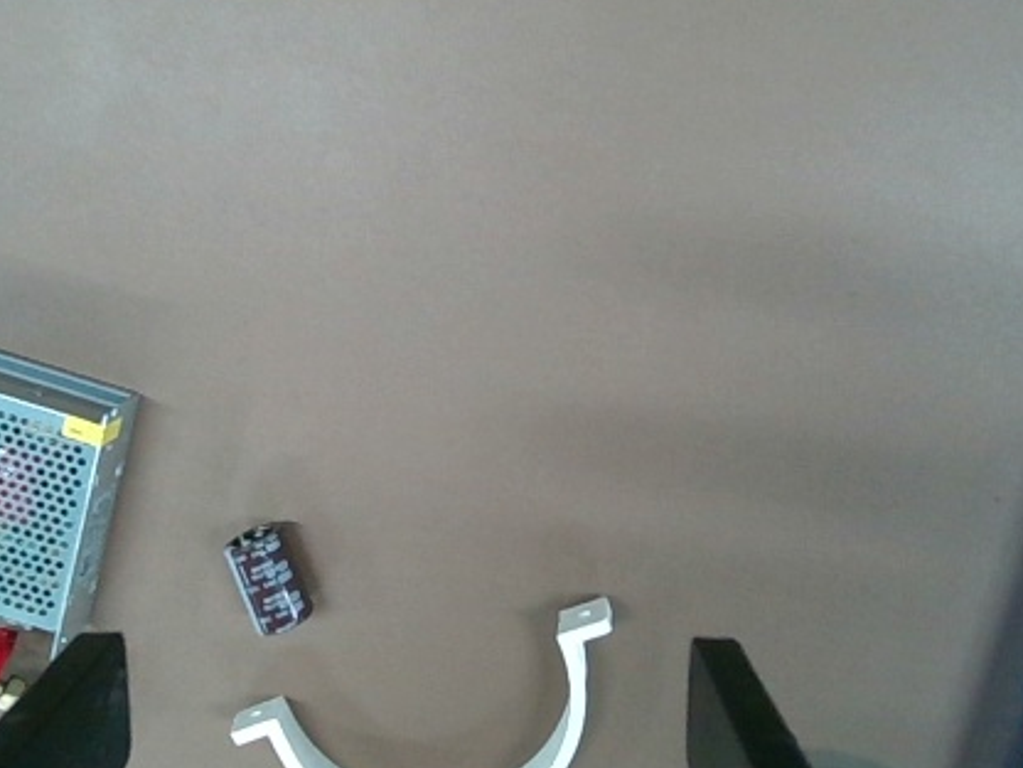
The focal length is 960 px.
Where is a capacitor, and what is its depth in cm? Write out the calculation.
Position in the image: (266, 574)
Edges: (248, 532), (289, 627)
Size in the image = √((289 - 248)² + (627 - 532)²) = 103 px
True size ≈ 4.9 cm
Distance from the camera = focal length · true size / size in the image = 960 · 4.9 / 103 = 45.7 cm
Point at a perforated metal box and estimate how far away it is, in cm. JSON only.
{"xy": [8, 446], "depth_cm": 44.1}
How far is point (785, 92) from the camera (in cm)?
42.5
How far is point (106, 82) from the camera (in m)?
0.446
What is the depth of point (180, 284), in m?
0.460
